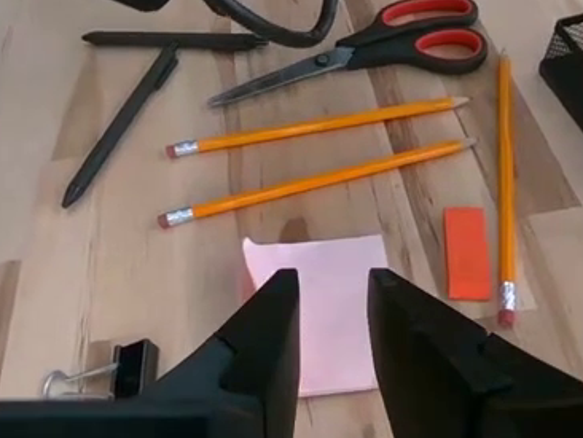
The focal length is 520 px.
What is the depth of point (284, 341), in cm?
7.4
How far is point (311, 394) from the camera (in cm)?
23.0
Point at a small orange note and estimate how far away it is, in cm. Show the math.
Location: (470, 255)
Opposite edges: (445, 255), (489, 253)
Size in the image = √((489 - 445)² + (255 - 253)²) = 44 px
Real size ≈ 2.2 cm
Depth = focal length × real size / size in the image = 520 × 2.2 / 44 = 26.0 cm
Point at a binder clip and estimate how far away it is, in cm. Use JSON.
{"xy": [117, 370], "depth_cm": 24.1}
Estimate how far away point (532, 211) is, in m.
0.27
